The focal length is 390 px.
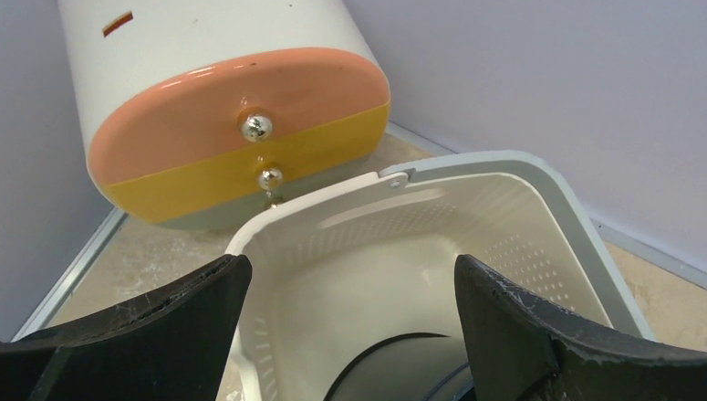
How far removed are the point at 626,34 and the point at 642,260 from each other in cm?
33.3

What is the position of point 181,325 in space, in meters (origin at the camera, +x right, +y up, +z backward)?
(-0.042, -0.031, -0.097)

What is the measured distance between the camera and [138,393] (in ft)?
0.26

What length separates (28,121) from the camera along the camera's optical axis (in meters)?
0.34

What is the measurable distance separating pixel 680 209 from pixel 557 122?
19.2cm

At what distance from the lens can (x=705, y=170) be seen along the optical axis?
0.38 m

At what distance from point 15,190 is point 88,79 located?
0.19 metres

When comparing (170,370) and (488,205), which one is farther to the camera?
(488,205)

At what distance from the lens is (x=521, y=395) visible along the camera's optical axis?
0.08 m

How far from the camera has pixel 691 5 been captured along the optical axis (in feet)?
0.89

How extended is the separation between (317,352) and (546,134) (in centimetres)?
34.9

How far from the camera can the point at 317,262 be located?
0.44 meters

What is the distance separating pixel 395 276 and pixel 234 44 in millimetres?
310

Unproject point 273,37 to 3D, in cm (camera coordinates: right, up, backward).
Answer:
(-4.7, 9.5, -23.1)

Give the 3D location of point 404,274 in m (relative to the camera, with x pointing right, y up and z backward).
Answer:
(0.059, -0.086, -0.454)

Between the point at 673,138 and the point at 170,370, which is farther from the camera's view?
the point at 673,138

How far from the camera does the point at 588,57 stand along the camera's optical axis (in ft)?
1.10

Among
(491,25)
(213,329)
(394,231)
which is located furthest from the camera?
(394,231)

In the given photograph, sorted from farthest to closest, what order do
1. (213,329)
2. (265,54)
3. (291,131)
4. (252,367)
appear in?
(291,131)
(252,367)
(265,54)
(213,329)

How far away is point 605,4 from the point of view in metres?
0.29

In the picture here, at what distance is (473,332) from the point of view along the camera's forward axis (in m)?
0.12

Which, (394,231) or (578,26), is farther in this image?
(394,231)

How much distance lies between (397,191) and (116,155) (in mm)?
189
